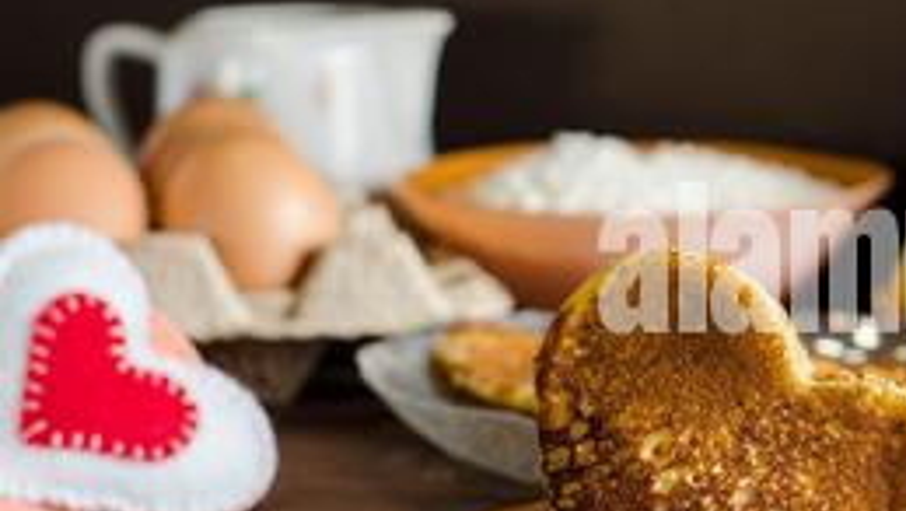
The picture puts the golden brown crepe @ x=739, y=467 at a depth of 0.9 m.
The egg carton @ x=320, y=302 sits 1.2 m from the camera.
The distance from the camera to the surface at x=341, y=134 minus the distance to the surface at x=71, y=281 comes out to 0.3 m.
In the real scene, the golden brown crepe @ x=739, y=467 and the bowl of cottage cheese @ x=638, y=204 are separated by 0.4 m, point to point.
Measured in 3D, the distance from the egg carton @ x=320, y=302 to the surface at x=862, y=439 is 0.3 m.
